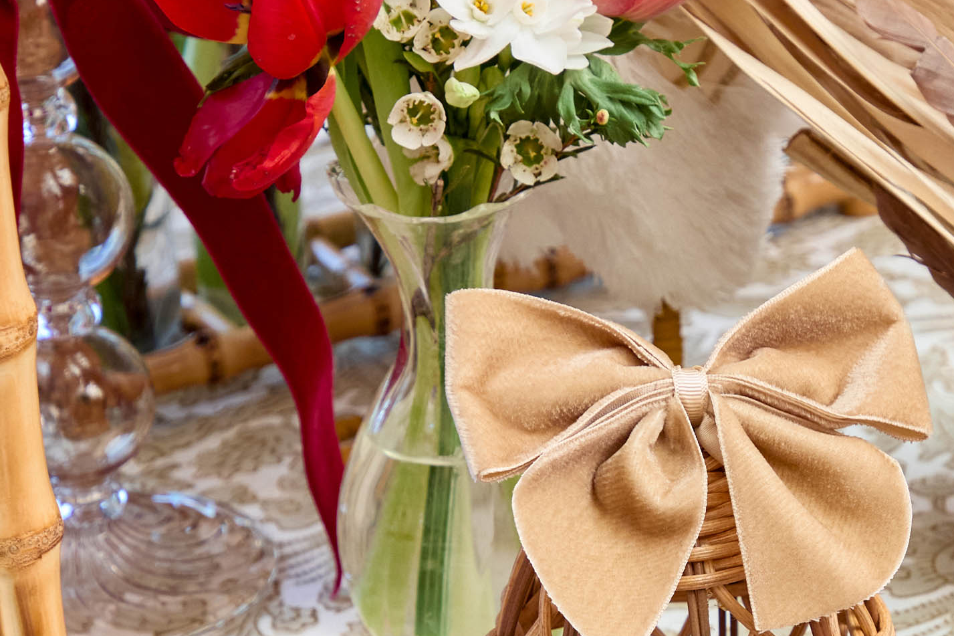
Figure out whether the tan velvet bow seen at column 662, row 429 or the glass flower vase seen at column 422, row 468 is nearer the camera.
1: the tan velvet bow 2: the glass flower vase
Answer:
1
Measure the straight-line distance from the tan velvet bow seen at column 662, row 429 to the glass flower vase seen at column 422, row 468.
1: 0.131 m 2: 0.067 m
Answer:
1
